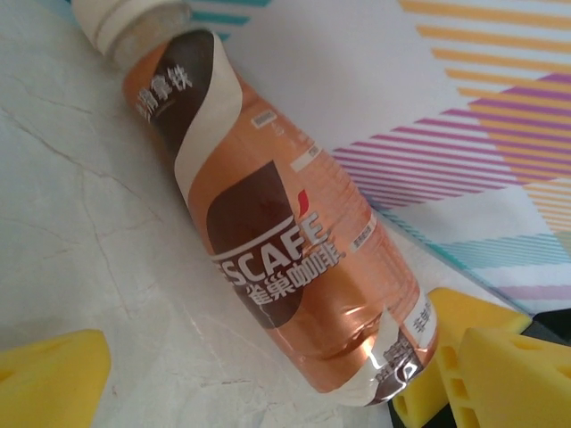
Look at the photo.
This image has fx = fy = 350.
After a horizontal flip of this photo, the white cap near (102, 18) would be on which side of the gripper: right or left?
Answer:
Right
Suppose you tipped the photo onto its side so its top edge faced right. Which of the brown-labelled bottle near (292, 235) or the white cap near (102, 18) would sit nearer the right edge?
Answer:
The white cap
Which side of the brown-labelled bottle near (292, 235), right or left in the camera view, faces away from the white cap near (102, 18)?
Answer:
Right
